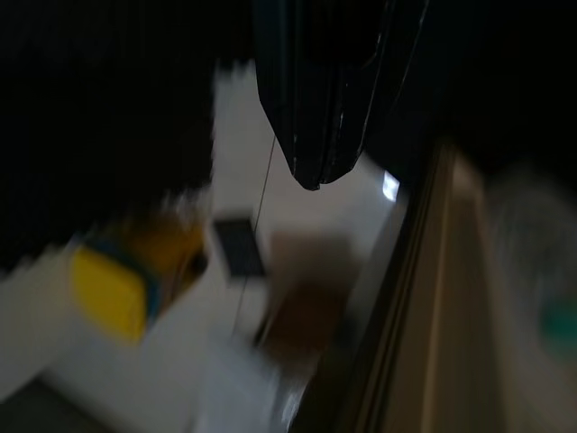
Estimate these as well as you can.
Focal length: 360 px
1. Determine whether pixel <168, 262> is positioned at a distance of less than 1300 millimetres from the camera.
Yes.
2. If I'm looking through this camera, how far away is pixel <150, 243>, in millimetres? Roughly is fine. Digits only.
891
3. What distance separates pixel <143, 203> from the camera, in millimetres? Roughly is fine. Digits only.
838
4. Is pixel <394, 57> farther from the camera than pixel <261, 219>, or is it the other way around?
pixel <261, 219>
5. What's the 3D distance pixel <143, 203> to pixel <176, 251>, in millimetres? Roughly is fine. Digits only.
147
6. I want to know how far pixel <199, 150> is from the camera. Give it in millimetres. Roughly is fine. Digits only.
879
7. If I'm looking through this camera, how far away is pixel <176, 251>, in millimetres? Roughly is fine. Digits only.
904
